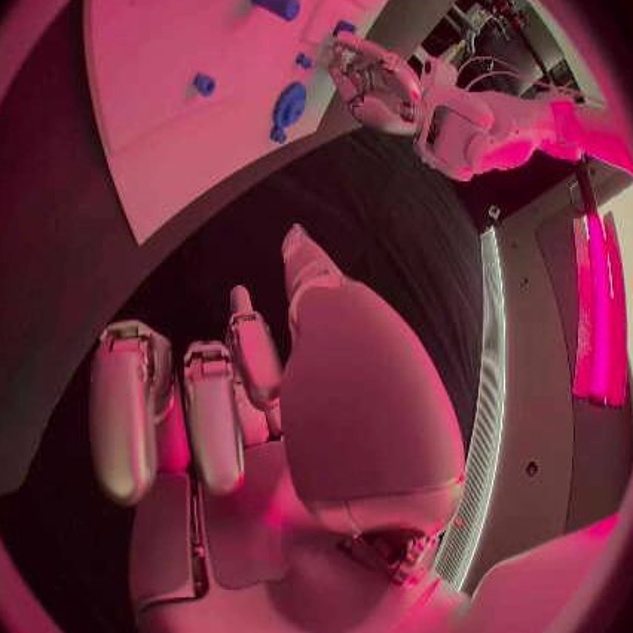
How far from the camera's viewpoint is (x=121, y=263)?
161mm

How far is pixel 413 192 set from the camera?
129.1 cm

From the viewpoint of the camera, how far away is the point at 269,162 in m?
0.332

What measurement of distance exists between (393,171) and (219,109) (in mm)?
1391

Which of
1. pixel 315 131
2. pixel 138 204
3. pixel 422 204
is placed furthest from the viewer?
pixel 422 204

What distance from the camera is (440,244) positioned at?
1316 mm

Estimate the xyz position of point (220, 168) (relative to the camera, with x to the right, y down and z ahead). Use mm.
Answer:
(-125, -160, 221)

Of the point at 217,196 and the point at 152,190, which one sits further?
the point at 217,196

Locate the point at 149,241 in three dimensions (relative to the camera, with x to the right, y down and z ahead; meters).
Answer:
(-0.209, -0.078, 0.191)

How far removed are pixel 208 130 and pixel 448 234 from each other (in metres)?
1.811

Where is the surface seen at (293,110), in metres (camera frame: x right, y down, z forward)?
(-0.027, -0.234, 0.227)

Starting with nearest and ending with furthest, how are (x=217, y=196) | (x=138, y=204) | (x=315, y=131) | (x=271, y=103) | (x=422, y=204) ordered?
(x=138, y=204) < (x=271, y=103) < (x=217, y=196) < (x=315, y=131) < (x=422, y=204)

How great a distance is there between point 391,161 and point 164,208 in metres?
1.520

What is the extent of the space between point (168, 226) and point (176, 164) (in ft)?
0.279

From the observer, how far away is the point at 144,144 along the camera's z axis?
0.343ft

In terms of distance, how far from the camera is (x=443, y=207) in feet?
5.027

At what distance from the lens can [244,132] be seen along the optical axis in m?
0.208

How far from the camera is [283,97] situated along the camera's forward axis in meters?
0.205

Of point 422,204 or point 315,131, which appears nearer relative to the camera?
point 315,131

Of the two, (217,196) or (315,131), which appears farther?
(315,131)

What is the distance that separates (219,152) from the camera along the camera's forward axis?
19.6 cm

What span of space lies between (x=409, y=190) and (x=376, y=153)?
31.5cm

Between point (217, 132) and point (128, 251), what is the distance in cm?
15.1
